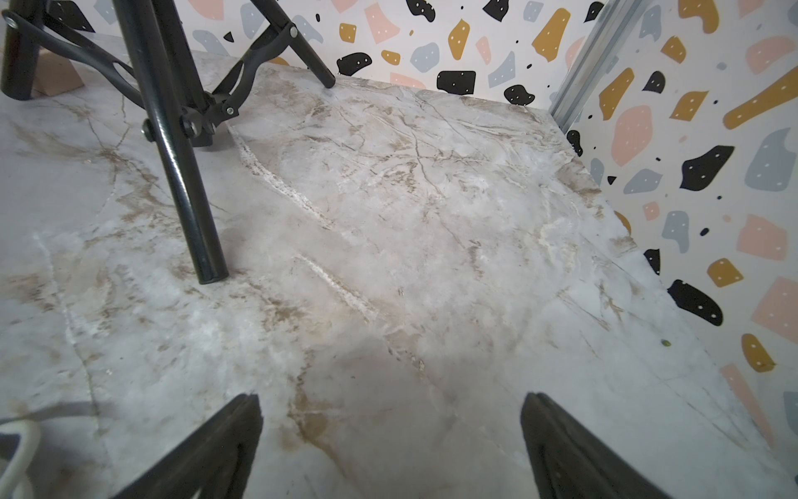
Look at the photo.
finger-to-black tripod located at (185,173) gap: 159 mm
